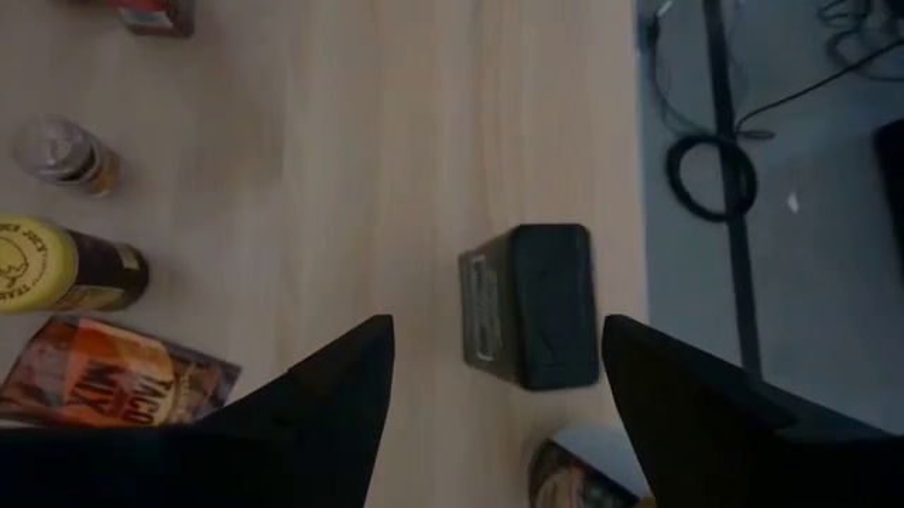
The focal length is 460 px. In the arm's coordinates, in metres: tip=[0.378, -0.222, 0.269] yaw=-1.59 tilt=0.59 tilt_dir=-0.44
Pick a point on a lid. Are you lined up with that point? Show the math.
Lid: pixel (36, 246)
Where the gripper would land: (411, 335)
Gap right in the image ≈ -0.184 m
Gap up in the image ≈ 0.043 m
Image right, in the arm's axes = (cos(yaw), sin(yaw)) = (cos(-1.59), sin(-1.59)) = (-0.019, -1.000)
Image up, in the arm's axes = (-sin(yaw), cos(yaw)) = (1.000, -0.019)
Move = gap right × image right + gap up × image up = -0.184 × (-0.019, -1.000) + 0.043 × (1.000, -0.019) = (0.046, 0.183) m
Goal = tip + move = (0.378, -0.222) + (0.046, 0.183) = (0.424, -0.039) m
Length of the move = √(0.046² + 0.183²) = 0.189 m
Lined up (within 0.02 m)? 0.189 ≥ 0.02, so no
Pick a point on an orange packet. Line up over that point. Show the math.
Orange packet: pixel (99, 376)
Where the gripper would land: (411, 335)
Gap right in the image ≈ -0.188 m
Gap up in the image ≈ -0.029 m
Image right, in the arm's axes = (cos(yaw), sin(yaw)) = (cos(-1.59), sin(-1.59)) = (-0.019, -1.000)
Image up, in the arm's axes = (-sin(yaw), cos(yaw)) = (1.000, -0.019)
Move = gap right × image right + gap up × image up = -0.188 × (-0.019, -1.000) + (-0.029) × (1.000, -0.019) = (-0.025, 0.189) m
Goal = tip + move = (0.378, -0.222) + (-0.025, 0.189) = (0.353, -0.033) m
Length of the move = √((-0.025)² + 0.189²) = 0.191 m
Lined up before moving (within 0.02 m)? 0.191 ≥ 0.02, so no
